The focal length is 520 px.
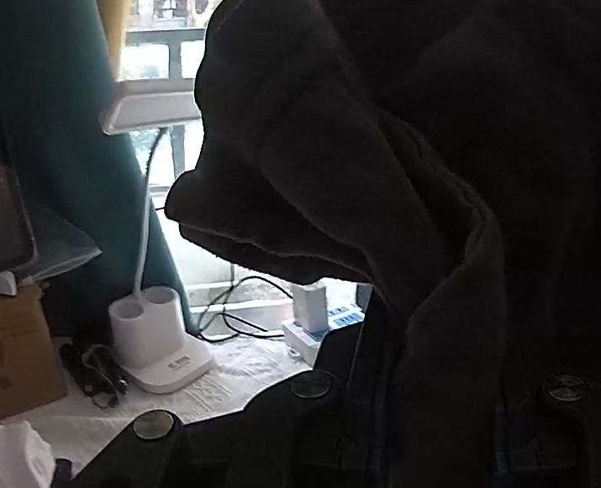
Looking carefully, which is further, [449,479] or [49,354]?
[49,354]

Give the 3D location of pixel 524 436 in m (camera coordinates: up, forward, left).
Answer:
(-0.031, 0.070, -0.032)

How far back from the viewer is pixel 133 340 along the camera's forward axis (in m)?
0.504

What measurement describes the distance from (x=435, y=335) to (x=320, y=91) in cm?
5.1

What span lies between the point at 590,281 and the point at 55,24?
0.442m

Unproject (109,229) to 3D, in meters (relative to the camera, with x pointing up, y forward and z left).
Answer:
(0.008, 0.494, 0.193)

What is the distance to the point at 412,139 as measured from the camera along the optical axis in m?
0.102

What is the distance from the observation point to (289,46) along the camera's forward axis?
3.88 inches

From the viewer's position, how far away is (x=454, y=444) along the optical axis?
2.96 inches

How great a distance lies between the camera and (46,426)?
413mm

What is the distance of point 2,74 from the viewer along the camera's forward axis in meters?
0.407

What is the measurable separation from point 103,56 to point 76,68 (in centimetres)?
2.8

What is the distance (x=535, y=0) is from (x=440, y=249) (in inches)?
2.50

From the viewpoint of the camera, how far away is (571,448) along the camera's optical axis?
66mm

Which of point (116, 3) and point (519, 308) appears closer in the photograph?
point (519, 308)

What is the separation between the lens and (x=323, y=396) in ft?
0.264

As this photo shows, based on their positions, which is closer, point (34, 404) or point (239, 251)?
point (239, 251)
